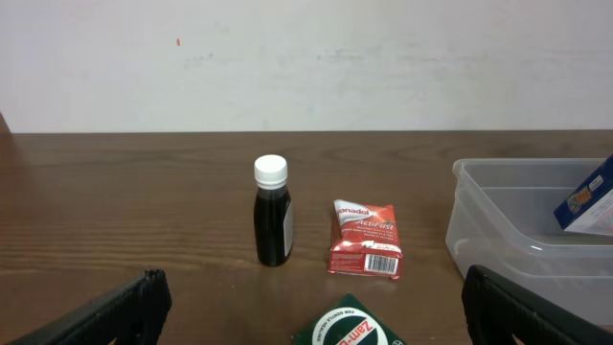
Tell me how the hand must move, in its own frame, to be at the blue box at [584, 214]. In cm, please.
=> 28.2 cm to the right / 10.4 cm down / 19.4 cm forward.
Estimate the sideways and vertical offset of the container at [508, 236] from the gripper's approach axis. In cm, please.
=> 14.6 cm to the right / 6.8 cm down.
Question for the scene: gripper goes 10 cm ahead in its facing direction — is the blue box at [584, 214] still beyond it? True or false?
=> True.
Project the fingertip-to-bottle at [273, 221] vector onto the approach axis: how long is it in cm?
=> 17.1 cm.
